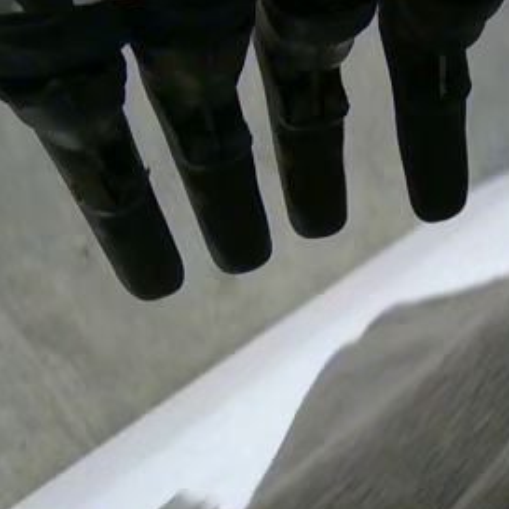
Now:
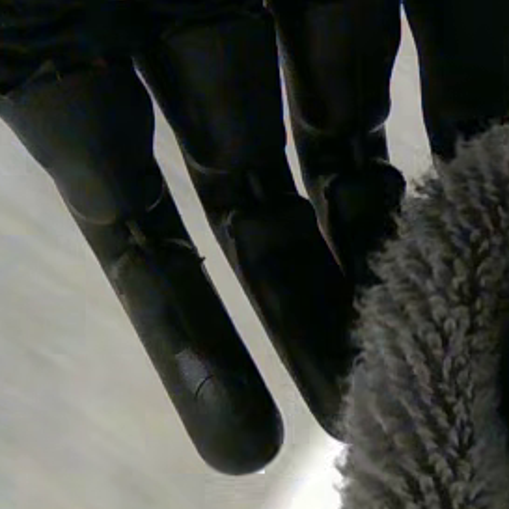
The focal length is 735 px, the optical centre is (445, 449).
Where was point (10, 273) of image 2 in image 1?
out of view
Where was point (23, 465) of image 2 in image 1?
out of view
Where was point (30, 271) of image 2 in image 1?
out of view
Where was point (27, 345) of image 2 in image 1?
out of view
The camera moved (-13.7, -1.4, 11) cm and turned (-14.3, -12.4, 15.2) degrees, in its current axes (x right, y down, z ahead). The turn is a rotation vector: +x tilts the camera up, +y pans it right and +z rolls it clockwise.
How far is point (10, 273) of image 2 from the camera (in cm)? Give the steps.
Same point in image 1: out of view, so can't triangulate
Estimated depth ≈ 46.9 cm
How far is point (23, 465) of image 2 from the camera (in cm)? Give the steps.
Same point in image 1: out of view, so can't triangulate
Estimated depth ≈ 47.9 cm
